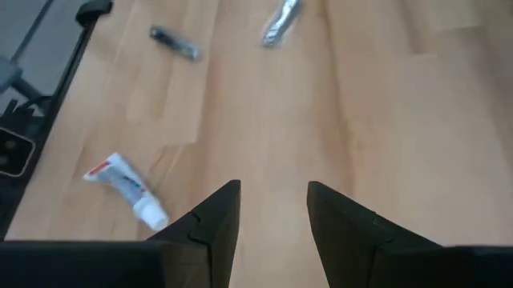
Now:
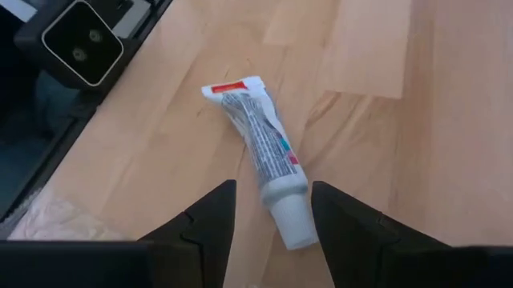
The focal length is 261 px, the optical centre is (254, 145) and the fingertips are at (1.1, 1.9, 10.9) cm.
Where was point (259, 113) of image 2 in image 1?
[119, 174]
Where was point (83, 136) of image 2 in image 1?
[19, 210]
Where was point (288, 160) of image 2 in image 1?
[140, 191]
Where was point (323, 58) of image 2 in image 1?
[159, 124]
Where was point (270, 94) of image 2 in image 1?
[127, 158]
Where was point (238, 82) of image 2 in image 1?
[105, 161]
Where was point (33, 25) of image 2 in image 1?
out of view
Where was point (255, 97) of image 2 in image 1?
[116, 166]
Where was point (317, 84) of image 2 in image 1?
[156, 142]
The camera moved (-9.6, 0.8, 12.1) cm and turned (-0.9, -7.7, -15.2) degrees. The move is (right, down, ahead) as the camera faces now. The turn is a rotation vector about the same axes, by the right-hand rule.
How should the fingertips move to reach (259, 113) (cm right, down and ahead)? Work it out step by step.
Same point in image 1: (119, 174)
Lens distortion: small
Without the rotation = (119, 174) rotated by (0.9, 7.7, 15.2) degrees = (158, 139)
Disparity in x = 158 - 259 = -101 px
Pixels from centre = 158 - 254 = -96 px
Depth = (focal length × move right - pixels from centre × move ahead) / disparity = (261 × (-9.6) - (-96) × 12.1) / (-101) = (-2505.6 - (-1161.6)) / (-101) = -1344 / (-101) = 13.3 cm
Right of the camera = (x - centre x) × depth / focal length = (259 - 254) × 13.3 / 261 = 0.3 cm
Down from the camera = (y - centre y) × depth / focal length = (113 - 145) × 13.3 / 261 = -1.6 cm
Offset = (right, down, depth) - fingertips = (0.3, -1.6, 13.3) - (1.1, 1.9, 10.9) = (-0.8, -3.5, 2.4) cm
Is that point where the fingertips would close? no
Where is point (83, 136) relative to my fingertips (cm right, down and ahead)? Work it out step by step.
Same point in image 1: (19, 210)
Lens distortion: small, but there's too little parallax to triangulate reliably
Depth ≈ 17.3 cm
Right of the camera = (x - centre x) × depth / focal length = (83 - 254) × 17.3 / 261 = -11.3 cm
Down from the camera = (y - centre y) × depth / focal length = (136 - 145) × 17.3 / 261 = -0.6 cm
Offset = (right, down, depth) - fingertips = (-11.3, -0.6, 17.3) - (1.1, 1.9, 10.9) = (-12.4, -2.5, 6.4) cm
Is that point where the fingertips would close? no
